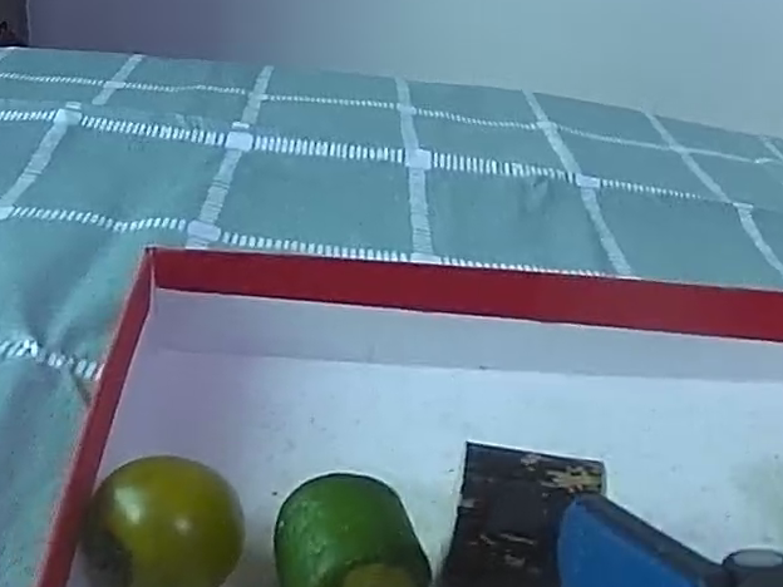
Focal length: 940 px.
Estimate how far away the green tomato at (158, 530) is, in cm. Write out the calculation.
Physical size ≈ 3.3 cm
Opposite edges: (93, 498), (232, 567)
Apparent size = √((232 - 93)² + (567 - 498)²) = 155 px
Depth = focal length · physical size / apparent size = 940 · 3.3 / 155 = 20.0 cm
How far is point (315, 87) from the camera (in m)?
0.595
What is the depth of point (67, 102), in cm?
49.1
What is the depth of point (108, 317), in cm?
31.4
